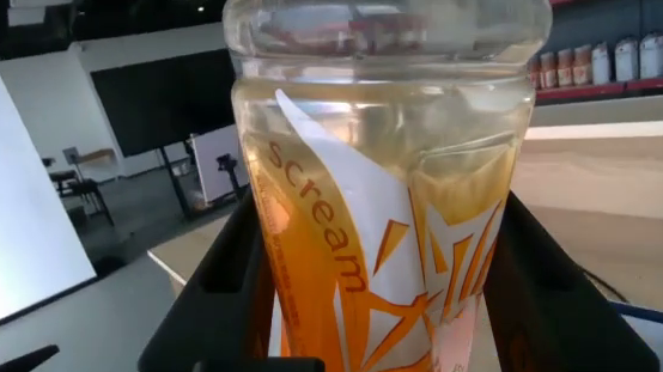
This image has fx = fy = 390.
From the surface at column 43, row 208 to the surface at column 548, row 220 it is 129.4 inches.
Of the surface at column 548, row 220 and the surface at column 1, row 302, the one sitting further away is the surface at column 1, row 302.
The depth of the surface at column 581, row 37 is 74.4 inches.
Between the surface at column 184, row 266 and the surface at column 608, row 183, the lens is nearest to the surface at column 608, row 183.
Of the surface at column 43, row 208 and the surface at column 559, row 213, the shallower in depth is the surface at column 559, row 213.
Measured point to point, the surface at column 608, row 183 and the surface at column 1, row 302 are 138.1 inches apart.
